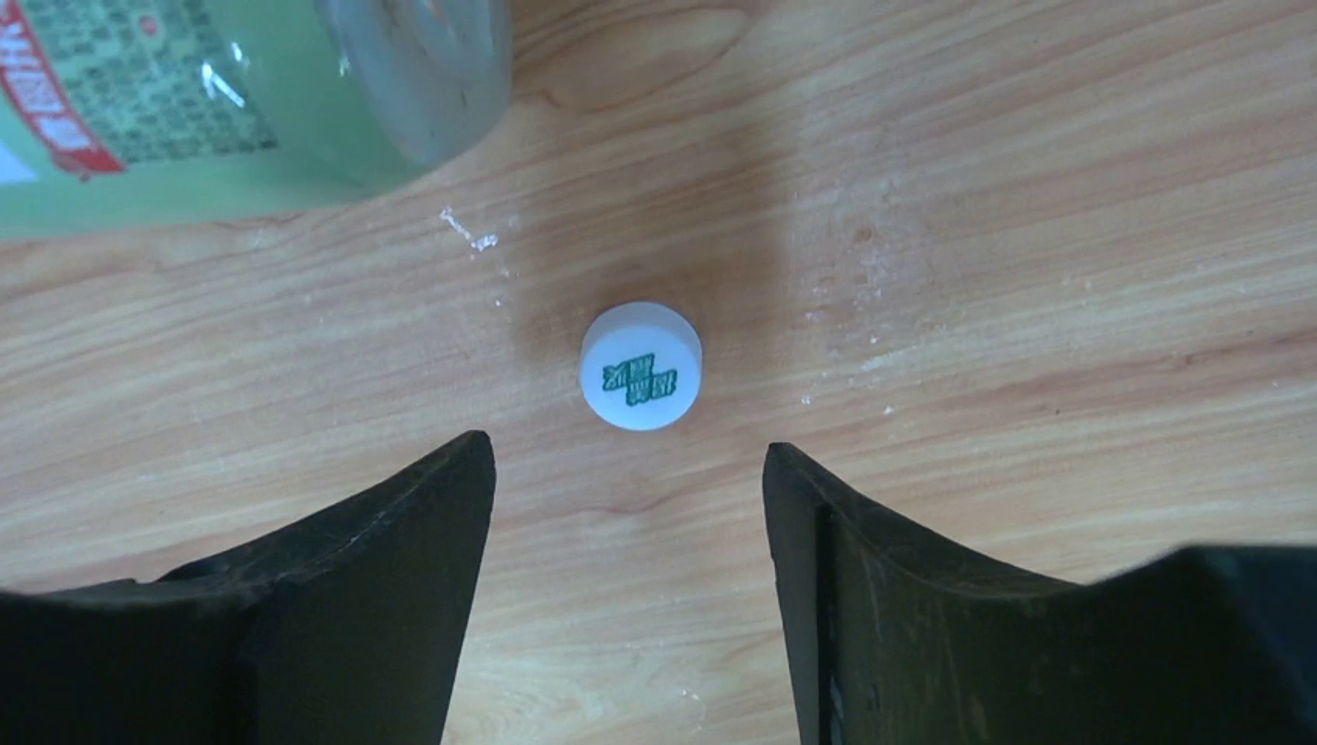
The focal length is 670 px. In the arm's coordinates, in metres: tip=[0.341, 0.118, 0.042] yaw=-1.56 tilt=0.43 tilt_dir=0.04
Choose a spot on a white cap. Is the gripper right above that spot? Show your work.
White cap: at (642, 356)
Spot straight below the gripper: (628, 415)
Offset right in the image ≈ 0.004 m
Offset up in the image ≈ 0.016 m
Image right, in the arm's axes = (cos(yaw), sin(yaw)) = (cos(-1.56), sin(-1.56)) = (0.011, -1.000)
Image up, in the arm's axes = (-sin(yaw), cos(yaw)) = (1.000, 0.011)
Move = offset right × image right + offset up × image up = 0.004 × (0.011, -1.000) + 0.016 × (1.000, 0.011) = (0.016, -0.004) m
Goal = tip + move = (0.341, 0.118) + (0.016, -0.004) = (0.357, 0.114) m
Distance to move = √(0.016² + (-0.004)²) = 0.016 m
Lined up (within 0.02 m)? 0.016 < 0.02, so yes
